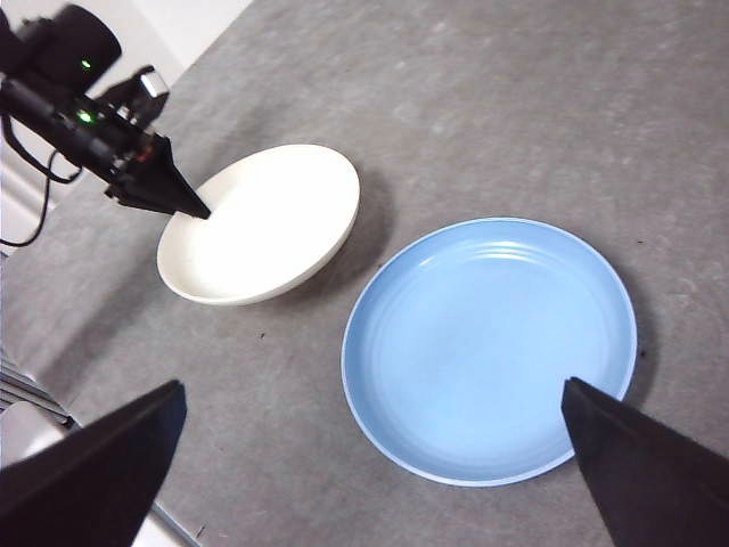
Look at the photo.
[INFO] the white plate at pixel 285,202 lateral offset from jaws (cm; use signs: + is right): -8.8
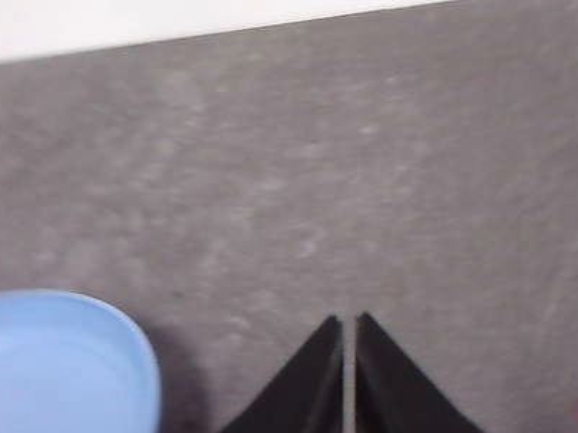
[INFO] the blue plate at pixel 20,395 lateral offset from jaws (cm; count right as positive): -14.7
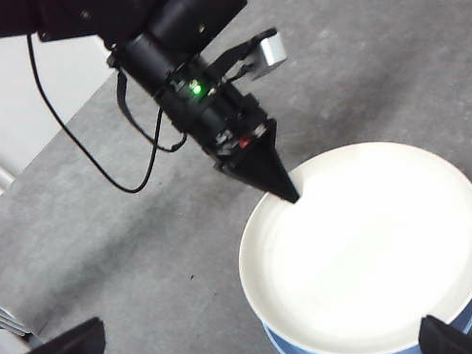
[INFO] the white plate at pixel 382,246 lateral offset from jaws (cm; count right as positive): 10.5
